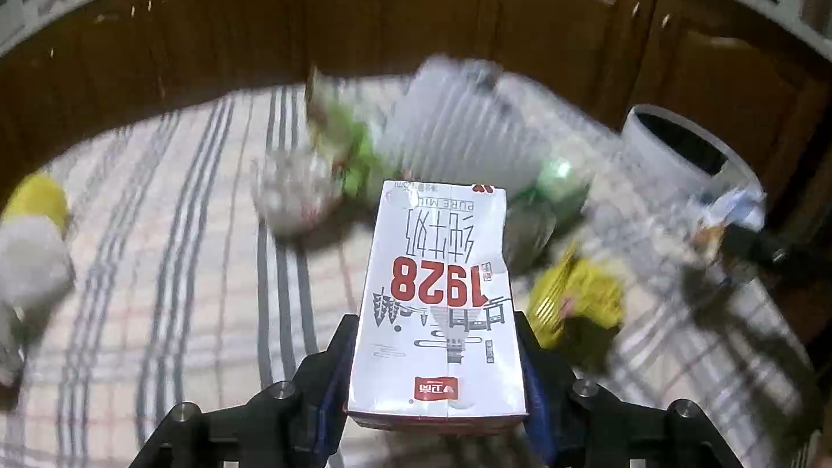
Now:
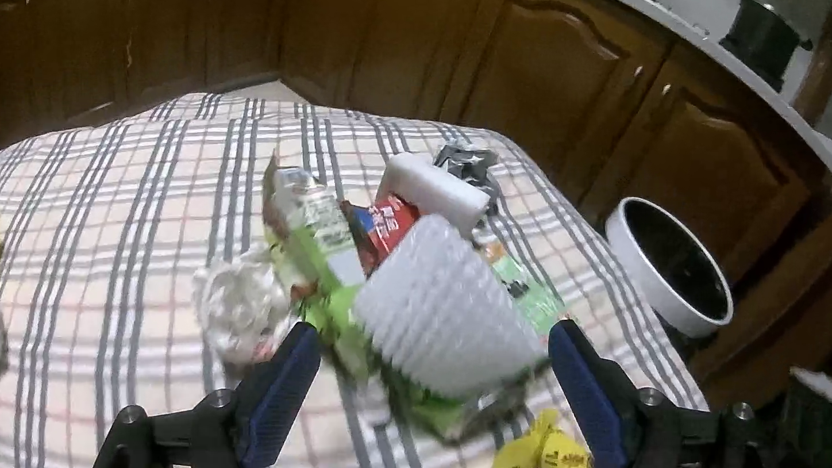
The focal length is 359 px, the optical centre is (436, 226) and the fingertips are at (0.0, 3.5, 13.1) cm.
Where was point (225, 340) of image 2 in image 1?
[276, 203]
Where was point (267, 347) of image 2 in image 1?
[313, 208]
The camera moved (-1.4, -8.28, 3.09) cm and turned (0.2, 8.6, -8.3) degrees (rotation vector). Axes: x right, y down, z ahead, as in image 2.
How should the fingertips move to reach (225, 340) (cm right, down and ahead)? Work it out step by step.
Match in image 1: (276, 203)
Lens distortion: too large to triangulate
Estimated depth ≈ 15.1 cm
Right of the camera ≈ -10.6 cm
Down from the camera ≈ 5.7 cm
From the fingertips = (right, down, depth) - fingertips = (-10.6, 5.7, 15.1) - (0.0, 3.5, 13.1) = (-10.6, 2.2, 2.0) cm
Between the fingers? no
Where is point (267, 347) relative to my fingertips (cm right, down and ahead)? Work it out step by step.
Match in image 1: (313, 208)
Lens distortion: too large to triangulate
Estimated depth ≈ 16.1 cm
Right of the camera ≈ -8.6 cm
Down from the camera ≈ 6.2 cm
From the fingertips = (right, down, depth) - fingertips = (-8.6, 6.2, 16.1) - (0.0, 3.5, 13.1) = (-8.6, 2.7, 3.0) cm
Between the fingers? no
